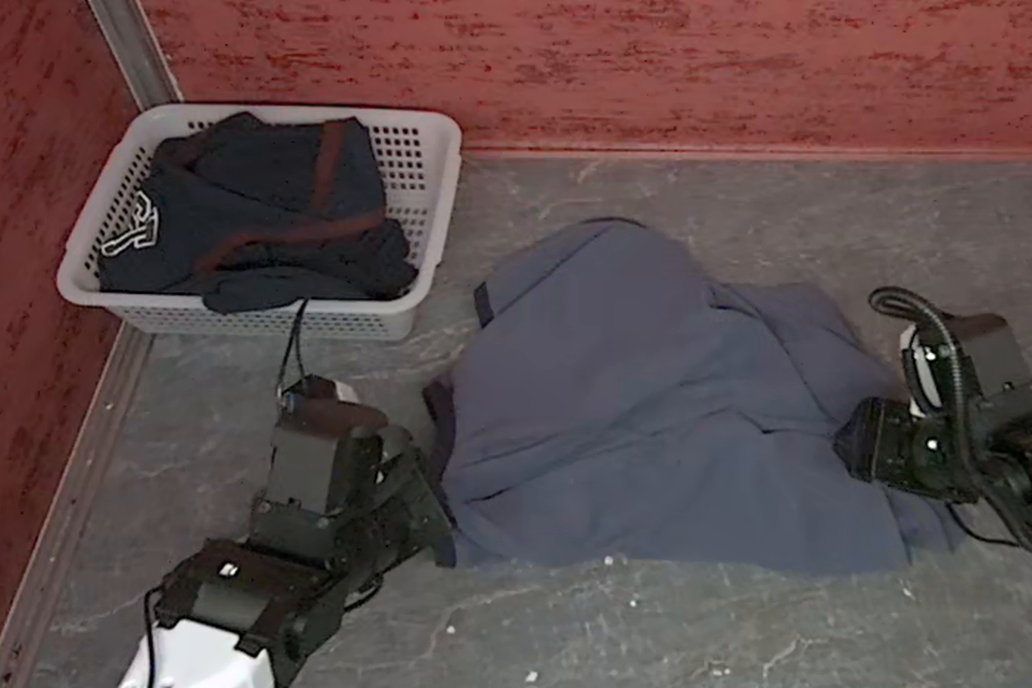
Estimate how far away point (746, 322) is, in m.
1.072
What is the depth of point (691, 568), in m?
0.927
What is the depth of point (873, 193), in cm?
121.4
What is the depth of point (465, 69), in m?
1.177
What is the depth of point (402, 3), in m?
1.106
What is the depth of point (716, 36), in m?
1.136
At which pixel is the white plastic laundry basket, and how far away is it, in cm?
(418, 150), 115.6 cm
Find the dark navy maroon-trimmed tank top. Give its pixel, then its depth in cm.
(246, 213), 107.5 cm
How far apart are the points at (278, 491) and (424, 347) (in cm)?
44.5
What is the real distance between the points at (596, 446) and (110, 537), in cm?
43.7
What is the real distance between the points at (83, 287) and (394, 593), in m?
0.419
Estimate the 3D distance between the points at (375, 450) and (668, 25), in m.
0.624
